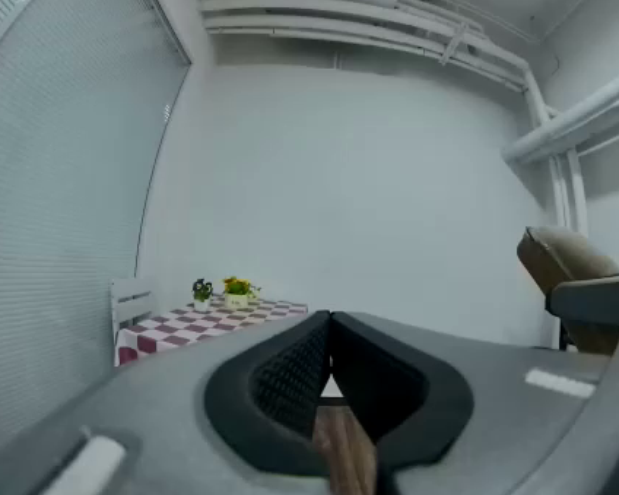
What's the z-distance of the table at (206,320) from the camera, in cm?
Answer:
That's 93 centimeters.
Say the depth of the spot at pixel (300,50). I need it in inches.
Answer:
58 inches, roughly.
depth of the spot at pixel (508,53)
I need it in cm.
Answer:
About 95 centimeters.
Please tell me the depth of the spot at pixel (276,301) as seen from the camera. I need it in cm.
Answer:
I'd estimate 141 centimeters.
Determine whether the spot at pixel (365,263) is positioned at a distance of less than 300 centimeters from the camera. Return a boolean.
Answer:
True
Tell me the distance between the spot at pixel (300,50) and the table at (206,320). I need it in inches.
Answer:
My estimate is 85 inches.
